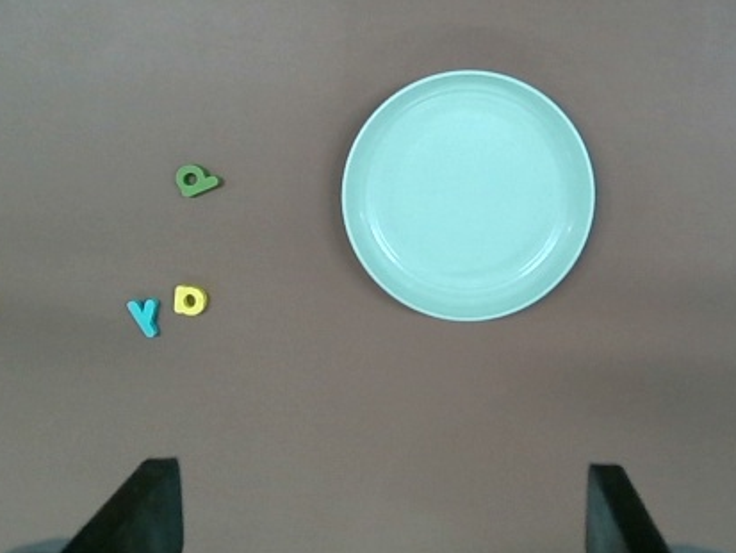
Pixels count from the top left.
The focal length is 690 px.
The planar move that aligns the end effector with the blue plate at x=469, y=172 is 1.6 inches right and 2.3 inches up.
Along where the gripper points, the separation between its tips and the blue plate at x=469, y=172 is 15.8 inches.
